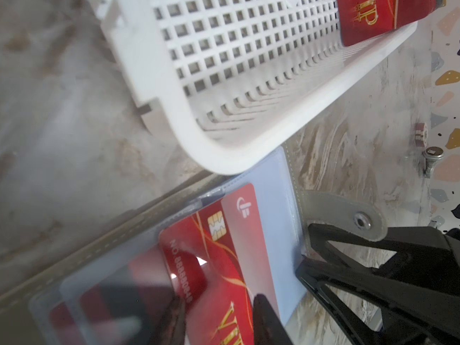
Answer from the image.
**To get the tool pointing straight at the white basket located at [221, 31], which way do I go and by how much?
1: 0 cm to the right, 9 cm down 2: 0 cm to the right, 9 cm up**
2

**Check whether the red VIP card located at [214, 249] sits less than 4 cm away from the jaw tips.
1: No 2: Yes**
2

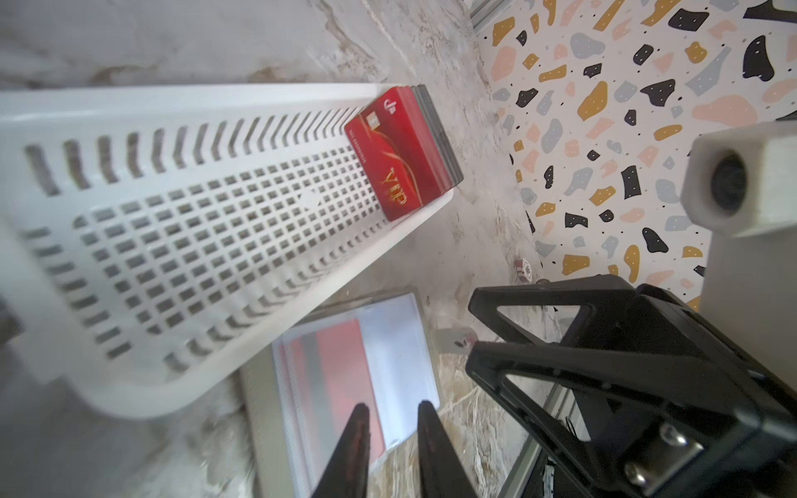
**To get the tool pointing straight at the white basket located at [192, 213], which way do I go and by how much?
1: 10 cm to the left, 4 cm down 2: 10 cm to the right, 4 cm up 3: 10 cm to the left, 4 cm up 4: 10 cm to the right, 4 cm down**
3

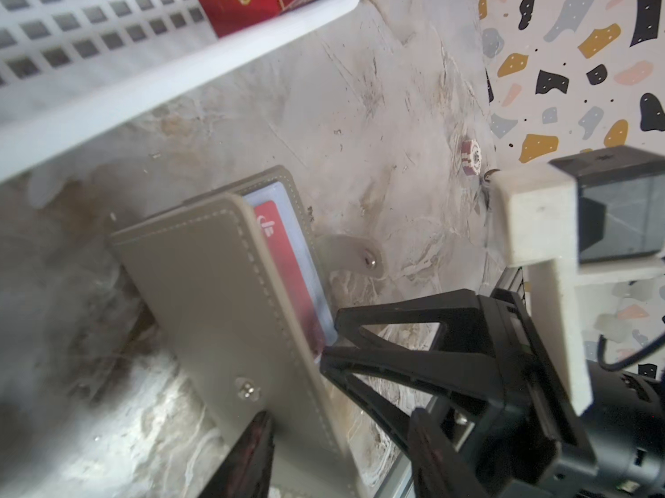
**To get the tool pointing straight at the white basket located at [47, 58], which way do I go and by how much?
1: 9 cm to the left, 10 cm down 2: 9 cm to the right, 10 cm up 3: 9 cm to the left, 10 cm up 4: 9 cm to the right, 10 cm down**
3

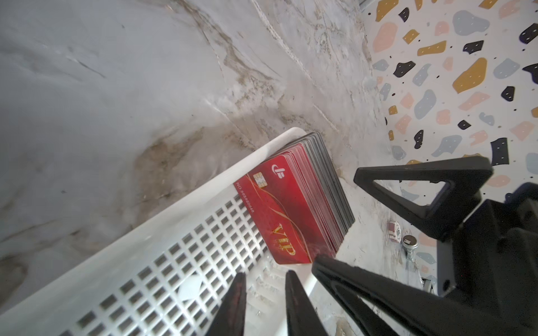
**To get the tool pointing straight at the white basket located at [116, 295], which way do I go and by how much?
1: 8 cm to the right, 1 cm down 2: 8 cm to the left, 1 cm down**
2

